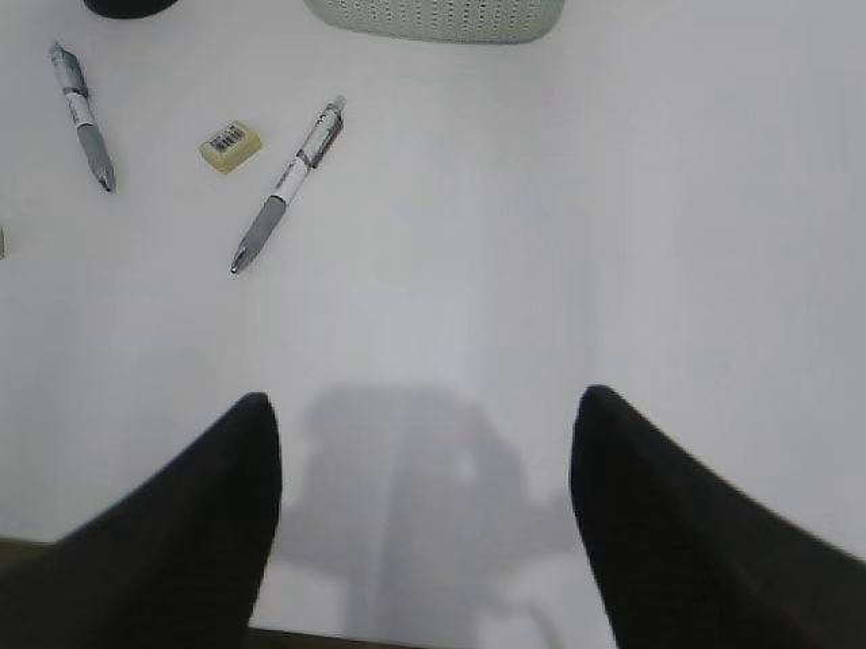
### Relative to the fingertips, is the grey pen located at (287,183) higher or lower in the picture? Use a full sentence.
In the picture, the grey pen located at (287,183) appears higher than the fingertips.

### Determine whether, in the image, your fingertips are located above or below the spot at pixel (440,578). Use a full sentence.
In the image, the fingertips are above the spot at pixel (440,578).

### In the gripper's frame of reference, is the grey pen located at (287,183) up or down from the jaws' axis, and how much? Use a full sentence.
The up/down move of the end effector in its own frame that lines it up with the grey pen located at (287,183) is 3.0 cm down.

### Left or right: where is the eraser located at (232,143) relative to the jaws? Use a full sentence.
Compared with the jaws, the eraser located at (232,143) is off to the left.

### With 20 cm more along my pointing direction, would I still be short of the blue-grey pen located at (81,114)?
yes

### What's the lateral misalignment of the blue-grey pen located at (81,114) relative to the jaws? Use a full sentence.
In the left-right direction, the blue-grey pen located at (81,114) is displaced from the claw by 21.5 cm to the left.

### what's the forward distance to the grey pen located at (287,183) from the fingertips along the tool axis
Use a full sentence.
Counting only the direction the gripper points, the grey pen located at (287,183) is ahead of the jaw tips by 30.0 cm.

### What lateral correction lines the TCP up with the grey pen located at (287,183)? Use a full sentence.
The lateral offset of the grey pen located at (287,183) from the gripper fingertips is 8.0 cm to the left.

